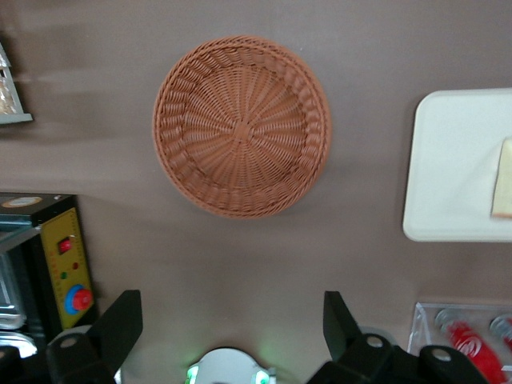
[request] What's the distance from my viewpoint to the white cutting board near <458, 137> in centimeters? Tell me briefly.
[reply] Approximately 52.3 cm.
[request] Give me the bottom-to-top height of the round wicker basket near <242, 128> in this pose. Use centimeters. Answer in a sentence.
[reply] Its top is 6.1 cm up.
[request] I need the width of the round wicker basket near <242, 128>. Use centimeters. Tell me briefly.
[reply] 28.7 cm, roughly.
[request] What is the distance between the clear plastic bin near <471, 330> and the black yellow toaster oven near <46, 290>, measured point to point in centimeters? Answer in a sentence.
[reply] That's roughly 78.5 cm.
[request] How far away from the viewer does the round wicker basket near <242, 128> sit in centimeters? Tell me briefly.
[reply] Maybe 54.5 cm.
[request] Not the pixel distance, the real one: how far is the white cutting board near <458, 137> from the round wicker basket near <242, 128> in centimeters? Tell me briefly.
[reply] About 36.9 cm apart.
